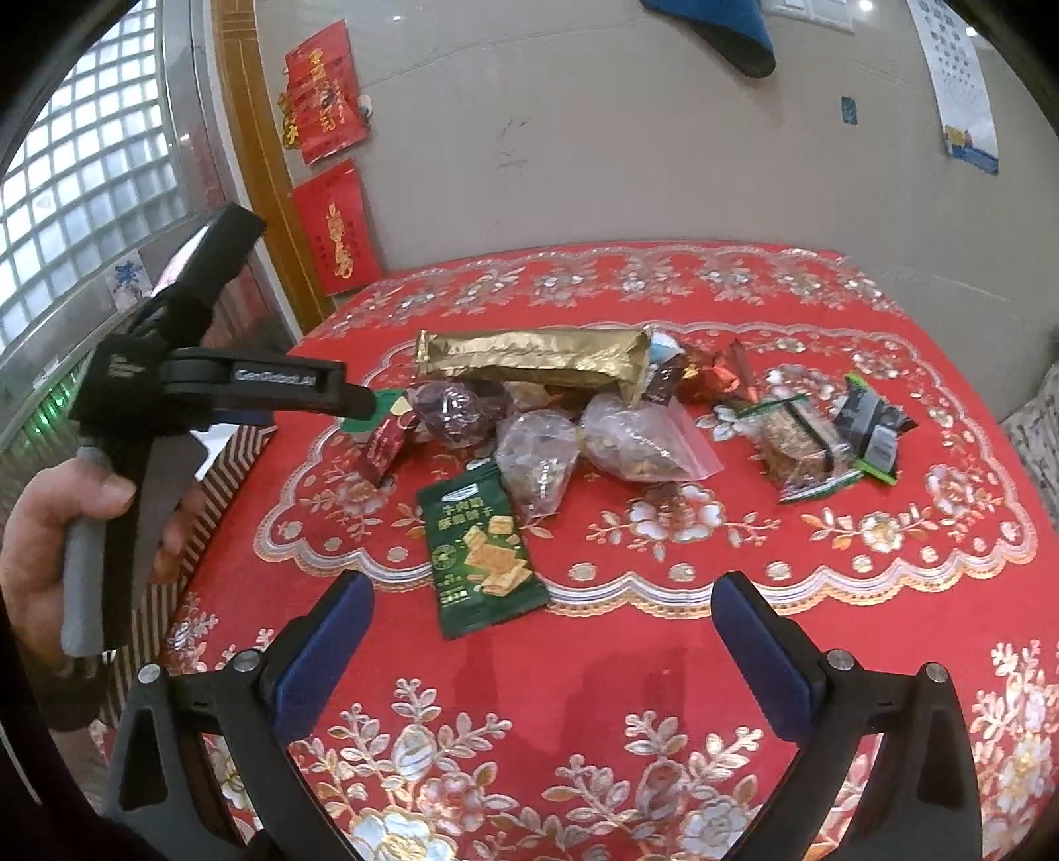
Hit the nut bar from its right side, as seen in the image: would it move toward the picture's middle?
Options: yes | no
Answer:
yes
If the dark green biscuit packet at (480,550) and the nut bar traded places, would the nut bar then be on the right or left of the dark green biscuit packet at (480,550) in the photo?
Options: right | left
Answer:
left
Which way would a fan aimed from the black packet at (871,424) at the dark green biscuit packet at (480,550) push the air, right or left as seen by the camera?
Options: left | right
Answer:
left
